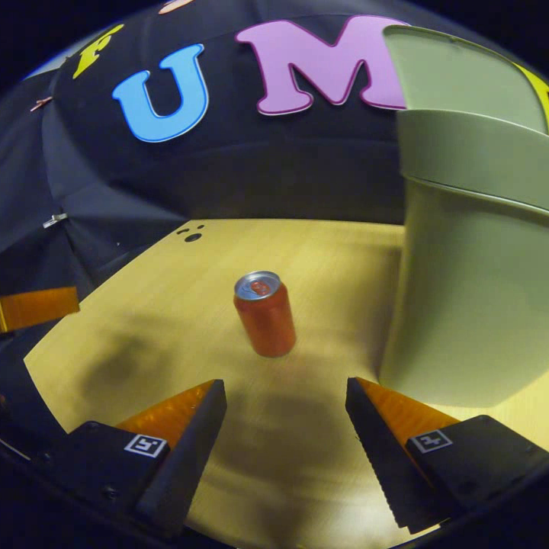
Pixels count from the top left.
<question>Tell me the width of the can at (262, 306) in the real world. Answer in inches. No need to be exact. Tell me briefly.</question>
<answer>A gripper closing on the can at (262, 306) needs an opening of about 2 inches.</answer>
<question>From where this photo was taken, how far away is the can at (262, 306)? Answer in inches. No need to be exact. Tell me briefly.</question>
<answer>From the viewpoint of this photo, the can at (262, 306) is 10 inches away.</answer>
